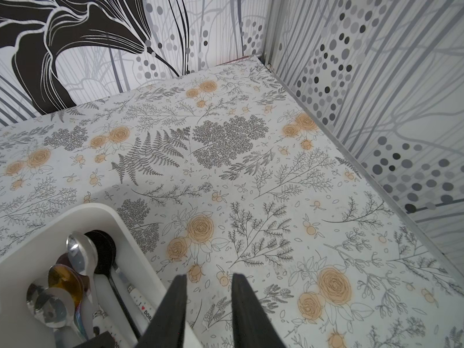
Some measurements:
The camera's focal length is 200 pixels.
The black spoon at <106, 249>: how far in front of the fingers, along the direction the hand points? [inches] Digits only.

5.0

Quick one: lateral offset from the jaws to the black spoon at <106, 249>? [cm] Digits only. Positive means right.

-13.9

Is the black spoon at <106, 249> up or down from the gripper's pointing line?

down

